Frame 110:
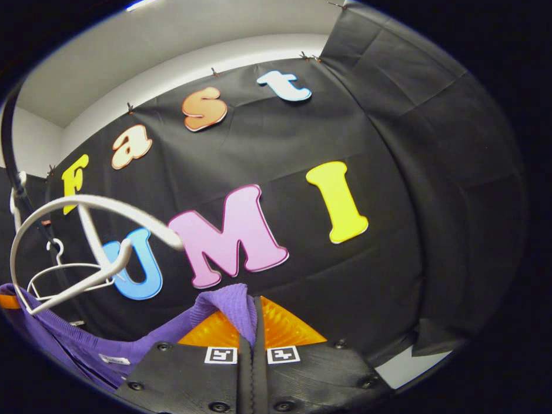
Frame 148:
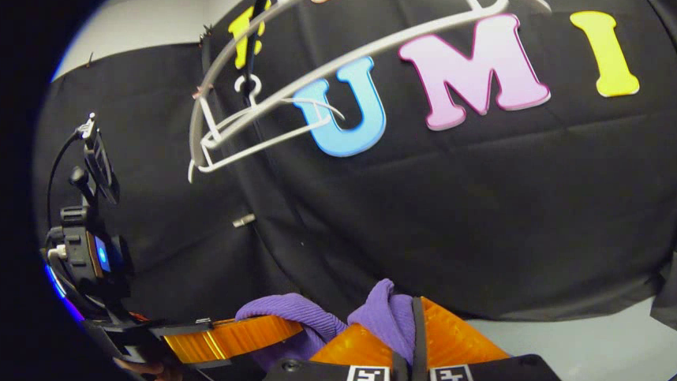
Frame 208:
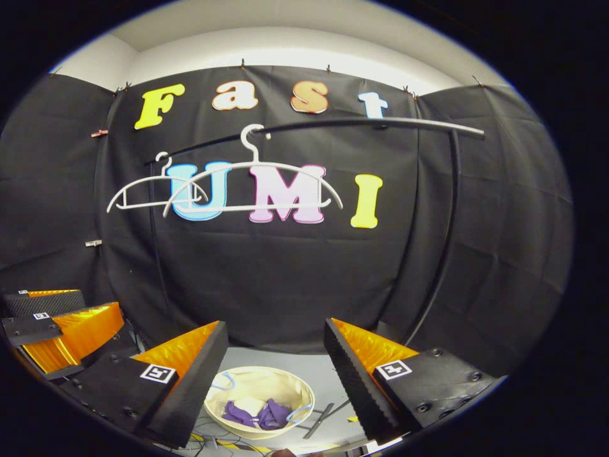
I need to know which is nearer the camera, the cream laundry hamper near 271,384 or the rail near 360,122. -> The rail
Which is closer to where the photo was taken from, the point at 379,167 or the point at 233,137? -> The point at 233,137
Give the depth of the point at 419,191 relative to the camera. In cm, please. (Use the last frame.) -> About 103.3 centimeters
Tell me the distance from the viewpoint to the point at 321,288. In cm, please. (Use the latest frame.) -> About 102.0 centimeters
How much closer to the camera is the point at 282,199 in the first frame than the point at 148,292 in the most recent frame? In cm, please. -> 23.2 centimeters
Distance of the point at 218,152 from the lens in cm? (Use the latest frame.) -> About 80.4 centimeters
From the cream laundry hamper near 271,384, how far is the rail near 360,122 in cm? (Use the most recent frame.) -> About 88.4 centimeters
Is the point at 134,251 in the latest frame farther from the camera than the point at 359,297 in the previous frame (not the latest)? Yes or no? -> No
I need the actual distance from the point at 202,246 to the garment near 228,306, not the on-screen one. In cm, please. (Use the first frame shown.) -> About 48.3 centimeters
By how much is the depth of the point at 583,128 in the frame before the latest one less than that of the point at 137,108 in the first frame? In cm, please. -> 28.7 centimeters
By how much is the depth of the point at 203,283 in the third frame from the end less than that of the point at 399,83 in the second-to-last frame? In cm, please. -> 9.6 centimeters
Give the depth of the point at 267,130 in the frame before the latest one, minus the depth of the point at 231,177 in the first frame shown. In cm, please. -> 32.6 centimeters
